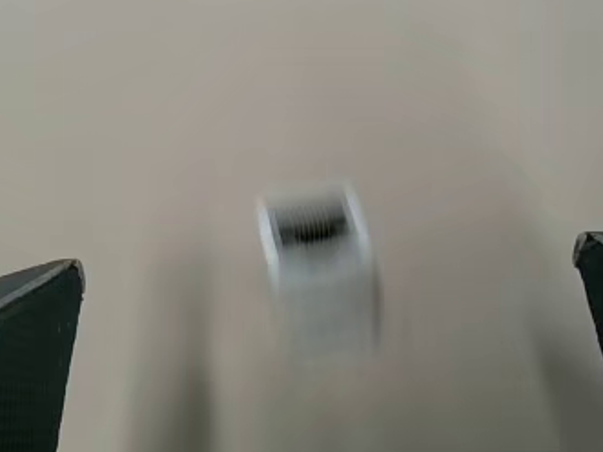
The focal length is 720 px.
pixel (514, 184) camera distance:
6in
sensor-to-pixel (514, 157) distance:
6in
pixel (275, 261) distance from viewpoint:
6in
pixel (332, 407) camera distance:
5in
